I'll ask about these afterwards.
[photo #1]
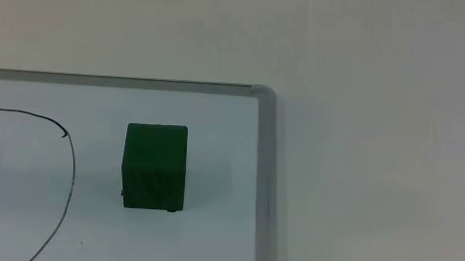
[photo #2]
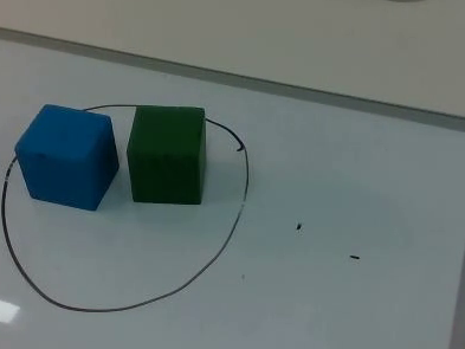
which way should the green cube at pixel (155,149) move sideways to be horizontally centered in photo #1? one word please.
right
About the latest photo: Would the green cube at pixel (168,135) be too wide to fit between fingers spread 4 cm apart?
yes
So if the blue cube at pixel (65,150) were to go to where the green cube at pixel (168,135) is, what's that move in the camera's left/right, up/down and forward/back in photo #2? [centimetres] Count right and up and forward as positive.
(+6.7, +1.1, +0.6)
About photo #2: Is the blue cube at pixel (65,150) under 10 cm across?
yes
